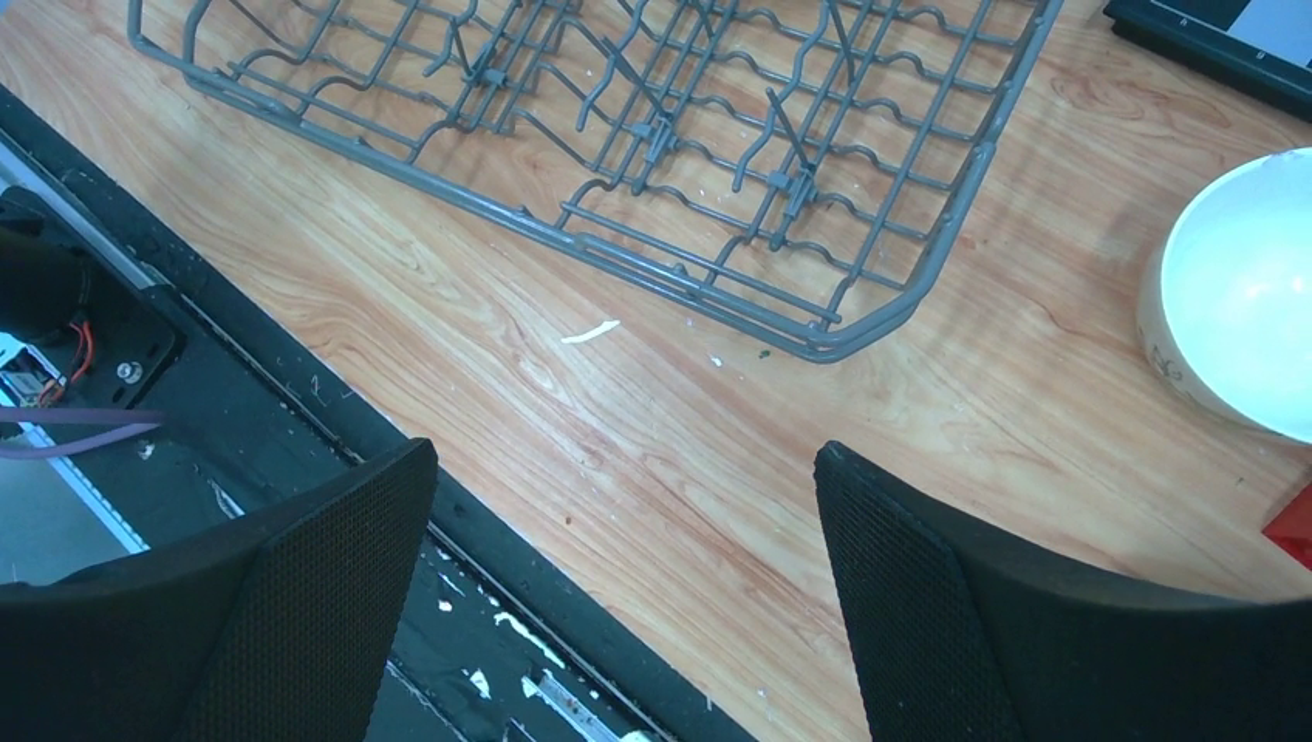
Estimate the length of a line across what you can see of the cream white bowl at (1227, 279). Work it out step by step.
Physical span ≈ 9.6 cm
Edges: (1224, 175), (1224, 416)
Apparent span = 416 − 175 = 241 px
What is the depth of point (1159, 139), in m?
0.327
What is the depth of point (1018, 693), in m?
0.068
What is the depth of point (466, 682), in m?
0.347
